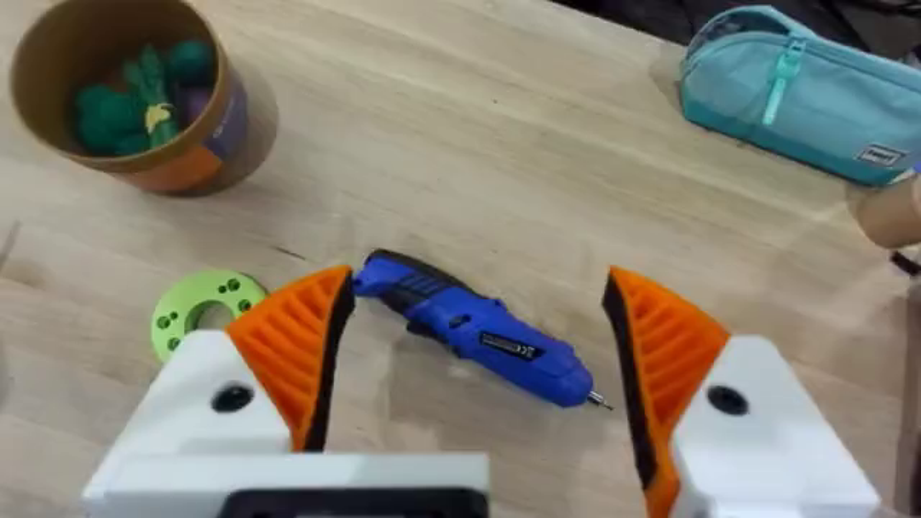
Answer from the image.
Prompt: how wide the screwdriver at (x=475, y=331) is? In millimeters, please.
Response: roughly 51 millimeters

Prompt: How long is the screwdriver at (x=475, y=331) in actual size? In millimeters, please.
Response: It measures roughly 199 millimeters.

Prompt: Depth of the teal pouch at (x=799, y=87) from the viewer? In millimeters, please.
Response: Roughly 427 millimeters from the viewpoint.

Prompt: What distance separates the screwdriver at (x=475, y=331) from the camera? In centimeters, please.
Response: It's about 39.5 centimeters away.

